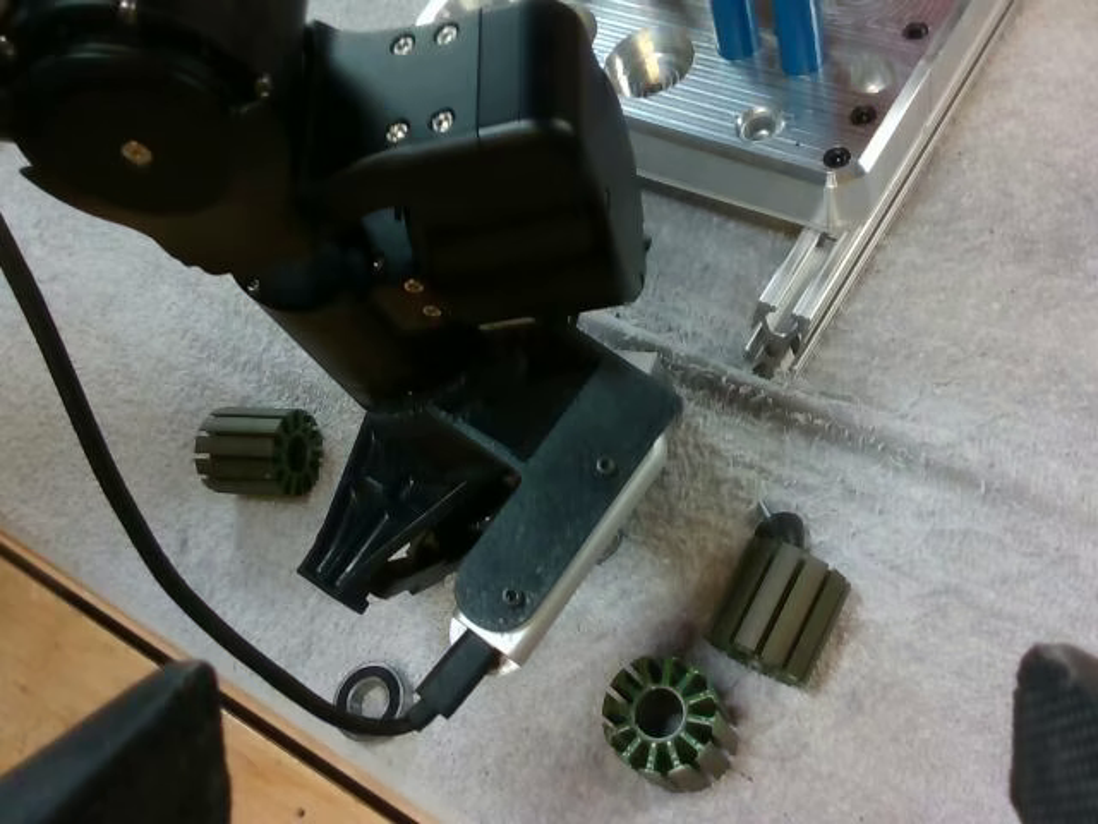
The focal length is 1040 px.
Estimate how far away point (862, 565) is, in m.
0.395
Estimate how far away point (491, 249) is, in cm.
25.6
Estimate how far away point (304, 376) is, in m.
0.518
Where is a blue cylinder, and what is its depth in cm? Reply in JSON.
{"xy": [791, 47], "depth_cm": 42.6}
